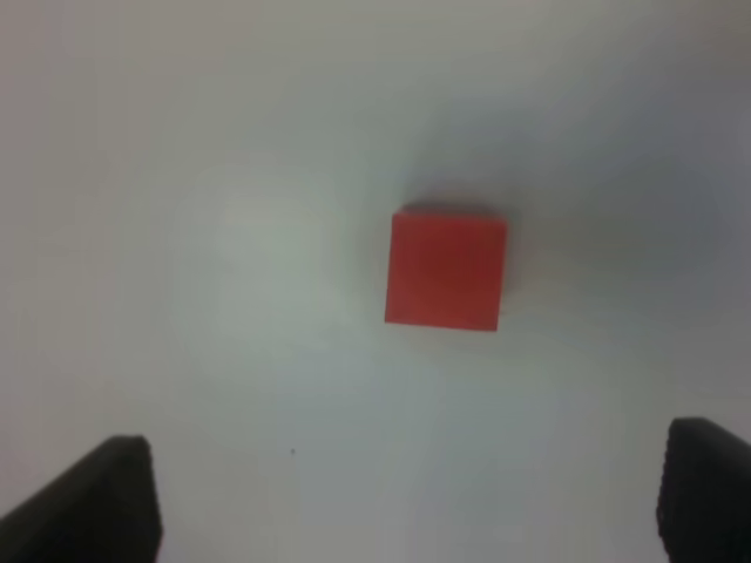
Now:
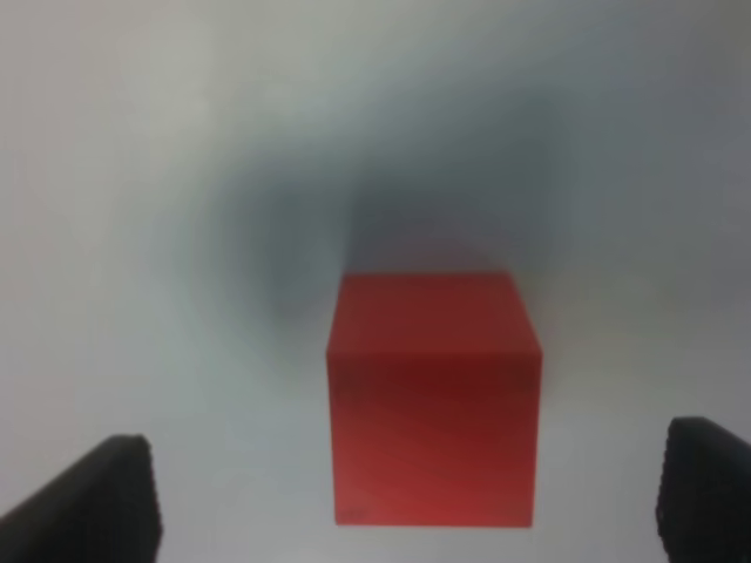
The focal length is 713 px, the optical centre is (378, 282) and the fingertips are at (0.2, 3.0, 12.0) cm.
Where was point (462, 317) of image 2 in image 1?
[462, 217]
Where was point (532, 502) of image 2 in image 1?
[497, 314]
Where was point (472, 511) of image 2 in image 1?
[461, 318]
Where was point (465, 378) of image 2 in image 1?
[460, 237]
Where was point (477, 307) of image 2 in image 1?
[470, 217]
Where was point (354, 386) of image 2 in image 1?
[405, 236]
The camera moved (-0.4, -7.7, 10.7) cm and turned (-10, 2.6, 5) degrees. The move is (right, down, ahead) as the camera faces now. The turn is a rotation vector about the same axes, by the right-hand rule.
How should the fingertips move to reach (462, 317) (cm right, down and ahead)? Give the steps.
In image 1: (462, 217)
Lens distortion: small
Corrected for the turn = (462, 217) rotated by (10, -2.6, -5) degrees = (420, 83)
Shift in y = 83 - 317 = -234 px
Pixels from centre = 83 - 282 = -199 px
Depth = (focal length * move down - pixels from centre * move ahead) / shift = (713 * (-7.7) - (-199) * 10.7) / (-234) = (-5490.1 - (-2129.3)) / (-234) = -3360.8 / (-234) = 14.4 cm
Right of the camera = (x - centre x) * depth / focal length = (462 - 378) * 14.4 / 713 = 1.7 cm
Down from the camera = (y - centre y) * depth / focal length = (317 - 282) * 14.4 / 713 = 0.7 cm
From the fingertips = (right, down, depth) - fingertips = (1.7, 0.7, 14.4) - (0.2, 3.0, 12.0) = (1.5, -2.3, 2.4) cm
Between the fingers? no
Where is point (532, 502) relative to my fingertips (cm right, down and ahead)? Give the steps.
In image 1: (497, 314)
Lens distortion: small
Corrected for the turn = (497, 314) rotated by (10, -2.6, -5) degrees = (462, 180)
Shift in y = 180 - 502 = -322 px
Pixels from centre = 180 - 282 = -102 px
Depth = (focal length * move down - pixels from centre * move ahead) / shift = (713 * (-7.7) - (-102) * 10.7) / (-322) = (-5490.1 - (-1091.4)) / (-322) = -4398.7 / (-322) = 13.7 cm
Right of the camera = (x - centre x) * depth / focal length = (532 - 378) * 13.7 / 713 = 3.0 cm
Down from the camera = (y - centre y) * depth / focal length = (502 - 282) * 13.7 / 713 = 4.2 cm
From the fingertips = (right, down, depth) - fingertips = (3.0, 4.2, 13.7) - (0.2, 3.0, 12.0) = (2.8, 1.2, 1.7) cm
Between the fingers? maybe
